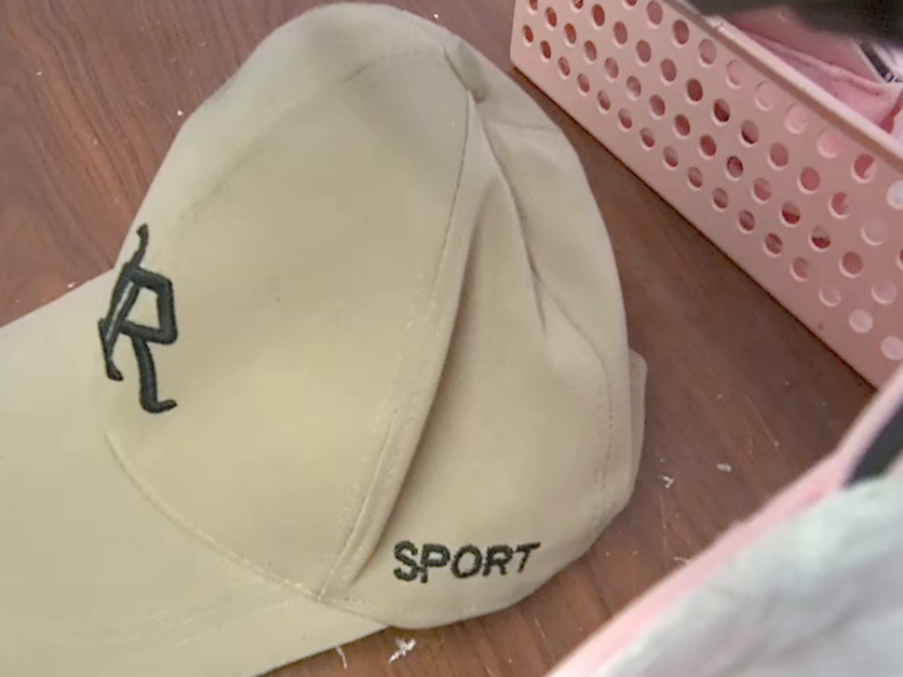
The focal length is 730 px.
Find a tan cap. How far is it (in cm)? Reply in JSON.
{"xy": [254, 373], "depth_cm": 21.4}
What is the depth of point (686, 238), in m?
0.344
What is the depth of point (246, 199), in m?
0.206
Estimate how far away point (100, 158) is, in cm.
36.0
